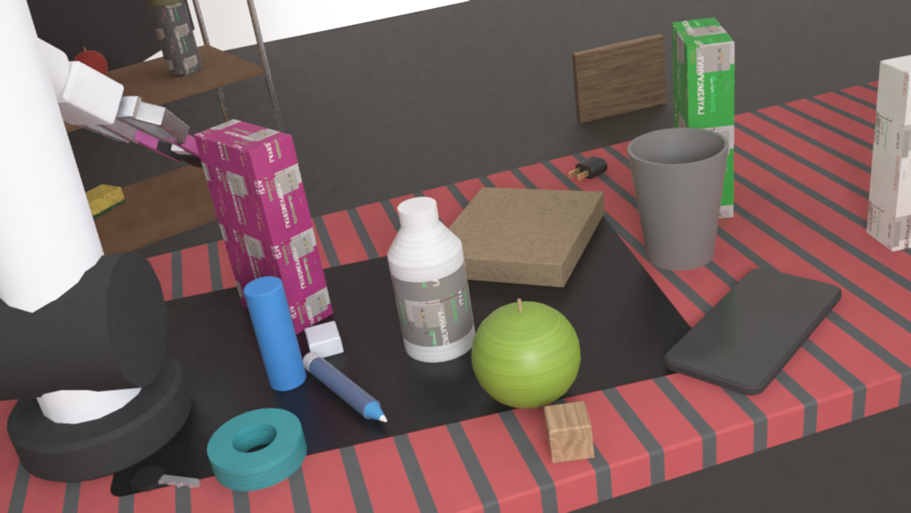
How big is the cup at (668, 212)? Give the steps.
Physical size ~ 12.6 cm
Endpoints: (661, 267), (680, 128)
Size in the image = sqrt((680 - 661)**2 + (267 - 128)**2) = 140 px
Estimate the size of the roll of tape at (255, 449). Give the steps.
Physical size ~ 6.5 cm
Endpoints: (211, 465), (302, 434)
Size in the image = sqrt((302 - 211)**2 + (465 - 434)**2) = 96 px
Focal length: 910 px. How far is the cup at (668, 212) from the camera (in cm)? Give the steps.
Depth = focal length * physical size / size in the image = 910 * 12.6 / 140 = 81.9 cm
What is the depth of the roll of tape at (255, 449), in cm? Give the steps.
Depth = focal length * physical size / size in the image = 910 * 6.5 / 96 = 61.6 cm
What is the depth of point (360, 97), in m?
3.88
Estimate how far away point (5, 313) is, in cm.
62.7
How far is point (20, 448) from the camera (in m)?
0.66
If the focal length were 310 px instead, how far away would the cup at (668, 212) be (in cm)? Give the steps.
Depth = focal length * physical size / size in the image = 310 * 12.6 / 140 = 27.9 cm
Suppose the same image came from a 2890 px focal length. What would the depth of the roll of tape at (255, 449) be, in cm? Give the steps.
Depth = focal length * physical size / size in the image = 2890 * 6.5 / 96 = 195.7 cm
